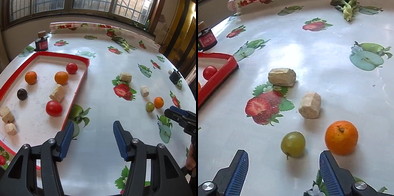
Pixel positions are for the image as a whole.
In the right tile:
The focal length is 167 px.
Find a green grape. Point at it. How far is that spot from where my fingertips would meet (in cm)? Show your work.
Where the fingertips would meet: at (284, 156), depth ≈ 12.9 cm
Green grape: at (292, 144), depth ≈ 16.7 cm
Ahead = object depth - fingertip depth = 16.7 - 12.9 = 3.8 cm
Right of the fingertips ≈ 0.9 cm
Down from the fingertips ≈ -0.3 cm
Total distance = √(ahead² + right² + down²) = √(3.8² + 0.9² + (-0.3)²) = 3.9 cm
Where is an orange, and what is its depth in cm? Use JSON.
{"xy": [341, 137], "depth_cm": 15.1}
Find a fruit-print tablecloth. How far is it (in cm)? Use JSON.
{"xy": [332, 54], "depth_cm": 27.7}
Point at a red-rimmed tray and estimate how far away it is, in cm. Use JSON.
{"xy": [201, 94], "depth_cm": 27.1}
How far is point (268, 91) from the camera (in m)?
0.26
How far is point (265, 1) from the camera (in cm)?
55.0
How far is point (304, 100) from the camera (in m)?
0.20
